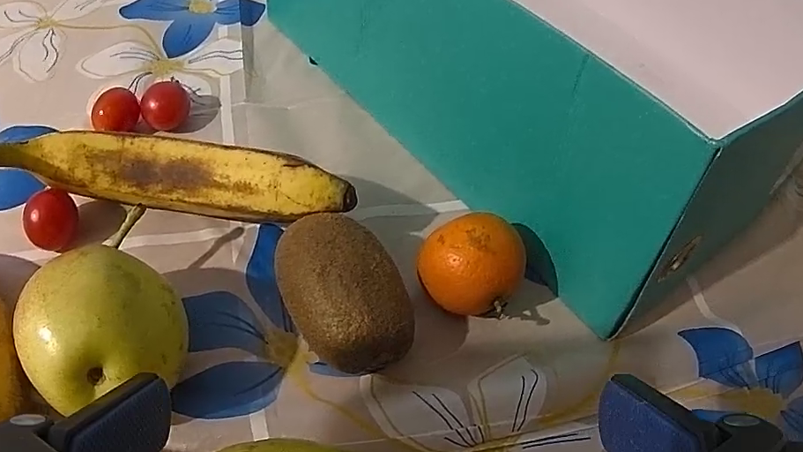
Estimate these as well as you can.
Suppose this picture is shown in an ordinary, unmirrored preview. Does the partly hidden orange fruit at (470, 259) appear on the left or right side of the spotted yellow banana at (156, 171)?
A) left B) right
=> B)
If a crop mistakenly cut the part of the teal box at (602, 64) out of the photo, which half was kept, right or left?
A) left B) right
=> A)
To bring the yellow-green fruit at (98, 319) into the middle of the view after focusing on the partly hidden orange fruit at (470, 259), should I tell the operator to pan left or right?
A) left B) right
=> A)
